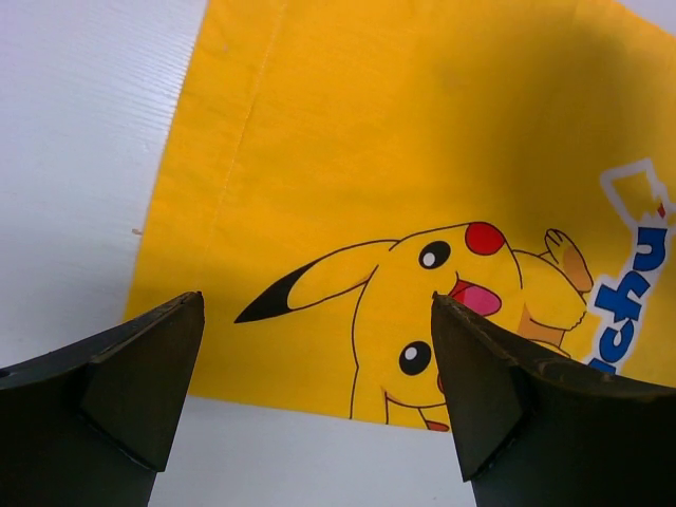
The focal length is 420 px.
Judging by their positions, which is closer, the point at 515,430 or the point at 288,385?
the point at 515,430

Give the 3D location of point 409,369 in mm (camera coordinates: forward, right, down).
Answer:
(341, 65, 92)

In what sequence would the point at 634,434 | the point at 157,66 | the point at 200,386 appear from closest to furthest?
the point at 634,434
the point at 157,66
the point at 200,386

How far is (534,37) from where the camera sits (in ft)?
1.070

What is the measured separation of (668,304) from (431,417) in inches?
11.02

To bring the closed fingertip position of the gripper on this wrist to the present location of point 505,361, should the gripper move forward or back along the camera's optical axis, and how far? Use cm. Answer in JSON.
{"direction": "back", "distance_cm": 6.4}

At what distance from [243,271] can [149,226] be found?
0.068 metres

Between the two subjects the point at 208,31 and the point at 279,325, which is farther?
the point at 279,325

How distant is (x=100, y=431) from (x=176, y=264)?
0.202m

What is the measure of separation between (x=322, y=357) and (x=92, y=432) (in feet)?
0.796

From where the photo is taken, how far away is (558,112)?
343 mm

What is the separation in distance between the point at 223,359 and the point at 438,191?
20.5 centimetres

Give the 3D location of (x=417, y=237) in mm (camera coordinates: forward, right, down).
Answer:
(324, 68, -16)

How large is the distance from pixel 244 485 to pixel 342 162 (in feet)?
0.842

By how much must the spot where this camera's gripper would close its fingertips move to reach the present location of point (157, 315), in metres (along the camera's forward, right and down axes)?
(-0.031, -0.044, 0.000)

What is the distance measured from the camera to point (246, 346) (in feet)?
0.984

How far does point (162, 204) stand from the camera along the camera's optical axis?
0.269 m

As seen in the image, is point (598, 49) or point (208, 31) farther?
point (598, 49)

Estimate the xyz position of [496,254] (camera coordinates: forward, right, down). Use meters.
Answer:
(0.347, 0.140, -0.003)

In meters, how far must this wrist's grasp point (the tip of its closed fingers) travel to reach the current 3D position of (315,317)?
0.164

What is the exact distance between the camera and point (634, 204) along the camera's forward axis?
1.257 feet

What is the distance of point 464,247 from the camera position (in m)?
0.337

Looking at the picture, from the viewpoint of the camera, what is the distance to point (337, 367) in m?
0.322

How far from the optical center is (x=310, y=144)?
0.948ft

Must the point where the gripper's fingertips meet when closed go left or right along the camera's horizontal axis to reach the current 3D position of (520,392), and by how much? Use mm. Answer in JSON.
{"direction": "right", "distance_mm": 42}

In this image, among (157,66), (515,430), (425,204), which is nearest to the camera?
(515,430)

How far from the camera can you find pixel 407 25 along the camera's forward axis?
29.5 centimetres
